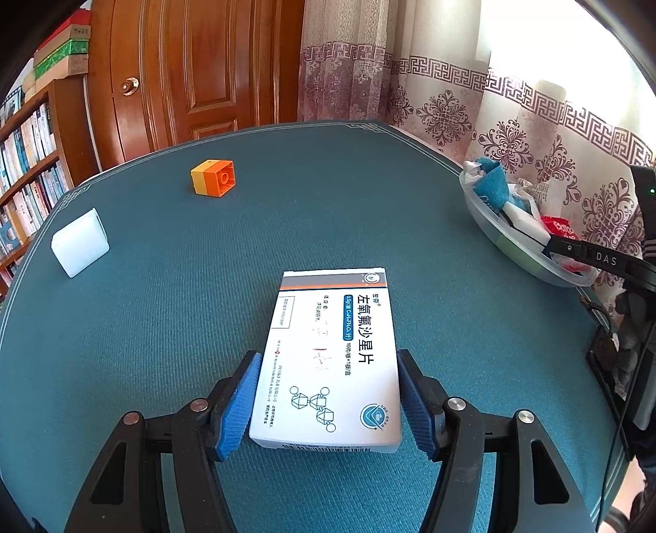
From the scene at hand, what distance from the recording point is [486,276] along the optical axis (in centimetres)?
19.7

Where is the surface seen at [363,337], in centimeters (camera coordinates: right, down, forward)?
(1.5, 2.3, 11.8)

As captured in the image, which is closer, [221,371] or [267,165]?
[221,371]

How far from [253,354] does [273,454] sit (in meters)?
0.05

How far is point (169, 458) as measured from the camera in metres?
0.09

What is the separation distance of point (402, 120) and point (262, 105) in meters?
0.59

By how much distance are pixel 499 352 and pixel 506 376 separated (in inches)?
0.74

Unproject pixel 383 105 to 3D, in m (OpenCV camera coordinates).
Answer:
(0.138, -0.480, 0.526)

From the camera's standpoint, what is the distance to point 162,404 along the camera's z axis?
0.11m

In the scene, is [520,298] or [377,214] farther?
[377,214]

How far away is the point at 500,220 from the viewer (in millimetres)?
196

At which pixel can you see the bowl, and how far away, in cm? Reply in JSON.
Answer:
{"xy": [513, 246], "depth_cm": 19.2}

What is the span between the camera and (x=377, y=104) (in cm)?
49.0

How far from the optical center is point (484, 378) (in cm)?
13.6

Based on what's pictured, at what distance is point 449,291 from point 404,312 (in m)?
0.05

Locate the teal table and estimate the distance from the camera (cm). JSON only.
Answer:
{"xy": [164, 328], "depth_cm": 14.2}

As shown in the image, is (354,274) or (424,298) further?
(424,298)

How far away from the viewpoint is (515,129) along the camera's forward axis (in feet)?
0.98

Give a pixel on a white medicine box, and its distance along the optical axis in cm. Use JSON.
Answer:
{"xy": [332, 361], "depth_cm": 11.0}

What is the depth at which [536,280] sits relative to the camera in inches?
7.97

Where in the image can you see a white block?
(80, 242)
